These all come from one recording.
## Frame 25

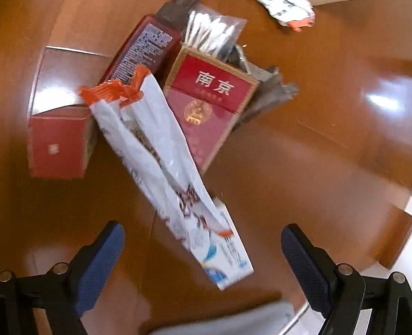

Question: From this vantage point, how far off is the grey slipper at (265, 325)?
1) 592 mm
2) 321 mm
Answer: 2) 321 mm

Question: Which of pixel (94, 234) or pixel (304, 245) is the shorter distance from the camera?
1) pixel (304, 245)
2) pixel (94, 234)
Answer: 1) pixel (304, 245)

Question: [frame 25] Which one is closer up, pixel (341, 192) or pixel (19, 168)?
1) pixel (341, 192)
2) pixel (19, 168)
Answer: 2) pixel (19, 168)

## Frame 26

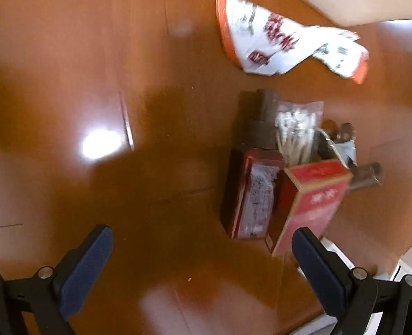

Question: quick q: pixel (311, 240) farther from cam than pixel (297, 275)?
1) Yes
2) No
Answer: 2) No

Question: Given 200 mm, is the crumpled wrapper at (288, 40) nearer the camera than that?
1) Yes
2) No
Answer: 1) Yes

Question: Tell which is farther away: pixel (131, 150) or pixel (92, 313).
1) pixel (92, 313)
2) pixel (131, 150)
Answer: 1) pixel (92, 313)

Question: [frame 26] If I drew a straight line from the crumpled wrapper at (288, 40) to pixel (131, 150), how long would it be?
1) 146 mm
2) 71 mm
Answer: 1) 146 mm

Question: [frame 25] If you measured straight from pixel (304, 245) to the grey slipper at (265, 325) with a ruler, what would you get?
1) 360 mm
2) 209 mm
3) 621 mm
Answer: 1) 360 mm

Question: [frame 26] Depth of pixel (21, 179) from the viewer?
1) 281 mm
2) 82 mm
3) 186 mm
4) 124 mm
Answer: 4) 124 mm

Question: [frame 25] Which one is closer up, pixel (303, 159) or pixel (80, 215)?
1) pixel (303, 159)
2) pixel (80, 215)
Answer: 2) pixel (80, 215)

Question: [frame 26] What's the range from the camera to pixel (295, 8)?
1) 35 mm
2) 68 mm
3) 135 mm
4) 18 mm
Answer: 3) 135 mm

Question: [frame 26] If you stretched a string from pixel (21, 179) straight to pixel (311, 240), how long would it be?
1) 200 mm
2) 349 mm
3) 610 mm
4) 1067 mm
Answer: 1) 200 mm

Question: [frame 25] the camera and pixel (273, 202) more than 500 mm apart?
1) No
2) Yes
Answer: 1) No

